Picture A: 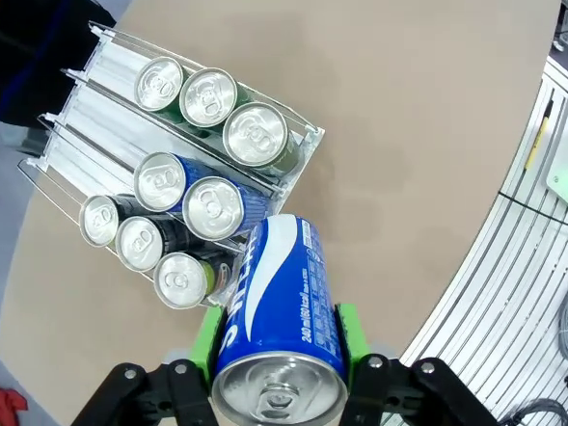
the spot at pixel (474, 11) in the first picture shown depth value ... 367mm
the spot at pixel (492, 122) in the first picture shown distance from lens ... 370mm
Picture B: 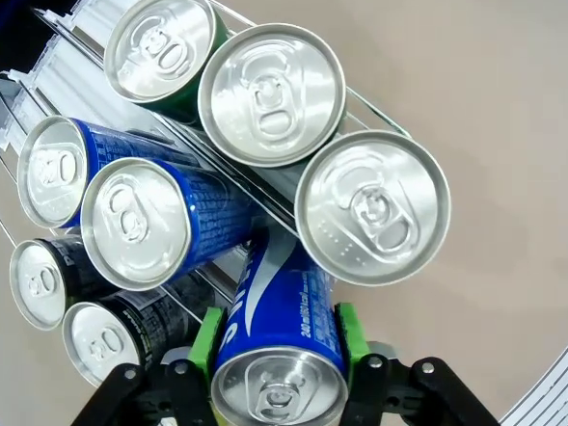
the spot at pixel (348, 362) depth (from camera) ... 114mm
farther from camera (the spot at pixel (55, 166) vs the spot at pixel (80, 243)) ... the spot at pixel (80, 243)
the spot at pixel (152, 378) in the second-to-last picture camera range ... 100mm
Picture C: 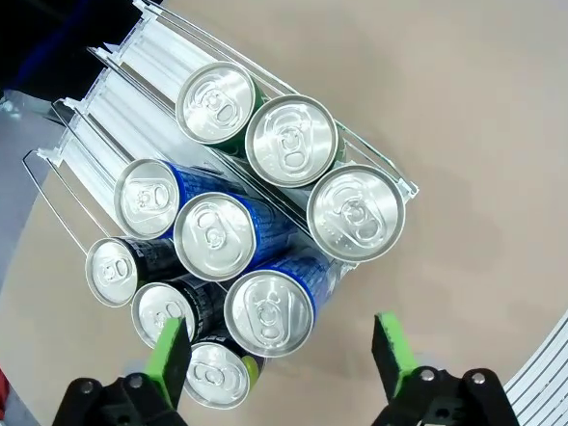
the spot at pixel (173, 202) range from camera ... 203mm
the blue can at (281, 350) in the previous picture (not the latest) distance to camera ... 104mm
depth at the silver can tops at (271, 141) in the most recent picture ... 189mm
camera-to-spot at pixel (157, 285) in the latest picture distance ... 224mm
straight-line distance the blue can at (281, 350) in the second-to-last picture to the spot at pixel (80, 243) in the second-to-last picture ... 141mm
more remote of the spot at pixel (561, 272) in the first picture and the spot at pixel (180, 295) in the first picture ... the spot at pixel (561, 272) in the first picture
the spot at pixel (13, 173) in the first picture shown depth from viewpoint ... 1523mm
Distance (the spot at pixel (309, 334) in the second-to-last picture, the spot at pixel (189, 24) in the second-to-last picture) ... 125mm
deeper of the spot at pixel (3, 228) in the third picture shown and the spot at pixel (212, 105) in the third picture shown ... the spot at pixel (3, 228) in the third picture shown
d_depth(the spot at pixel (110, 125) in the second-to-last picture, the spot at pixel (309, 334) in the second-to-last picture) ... 162mm
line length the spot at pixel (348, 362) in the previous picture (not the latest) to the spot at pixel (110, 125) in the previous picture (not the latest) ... 272mm
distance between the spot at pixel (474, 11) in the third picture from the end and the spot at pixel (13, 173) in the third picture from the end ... 2131mm
